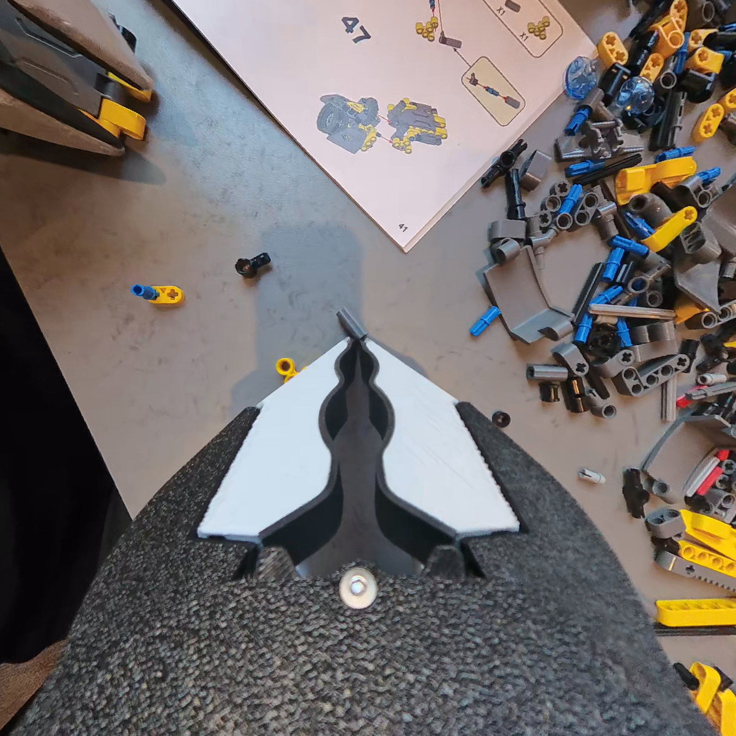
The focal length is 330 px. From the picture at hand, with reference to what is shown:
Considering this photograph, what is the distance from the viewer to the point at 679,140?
162mm

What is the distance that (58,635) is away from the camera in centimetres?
23.6

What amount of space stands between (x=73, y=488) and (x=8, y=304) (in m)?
0.119

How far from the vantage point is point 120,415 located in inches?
5.94

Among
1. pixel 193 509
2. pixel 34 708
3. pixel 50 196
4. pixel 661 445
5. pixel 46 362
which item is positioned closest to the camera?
pixel 34 708

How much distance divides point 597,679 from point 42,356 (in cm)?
28.1

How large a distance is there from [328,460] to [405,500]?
2.0 cm

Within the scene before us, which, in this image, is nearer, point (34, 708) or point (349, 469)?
point (34, 708)

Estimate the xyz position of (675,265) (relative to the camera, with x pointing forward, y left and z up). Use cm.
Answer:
(15.3, -13.7, 4.5)

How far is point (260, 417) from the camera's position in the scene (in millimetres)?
91

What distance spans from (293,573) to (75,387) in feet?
0.508

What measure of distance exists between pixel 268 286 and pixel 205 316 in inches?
1.27

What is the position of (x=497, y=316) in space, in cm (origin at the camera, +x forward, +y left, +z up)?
(15.6, -6.0, 2.4)

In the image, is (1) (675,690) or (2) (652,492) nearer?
(1) (675,690)

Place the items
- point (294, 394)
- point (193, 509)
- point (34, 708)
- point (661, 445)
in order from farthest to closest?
point (661, 445) > point (294, 394) > point (193, 509) > point (34, 708)

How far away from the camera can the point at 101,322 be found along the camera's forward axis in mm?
149

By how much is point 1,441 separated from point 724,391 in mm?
365

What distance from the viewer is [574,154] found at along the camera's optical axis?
0.154 m

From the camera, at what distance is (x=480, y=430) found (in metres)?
0.088

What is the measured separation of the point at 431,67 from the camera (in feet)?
0.500

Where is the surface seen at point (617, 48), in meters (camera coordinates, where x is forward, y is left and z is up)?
(0.155, -0.111, 0.142)

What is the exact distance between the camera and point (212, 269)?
15.1cm

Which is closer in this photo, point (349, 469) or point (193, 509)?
point (193, 509)
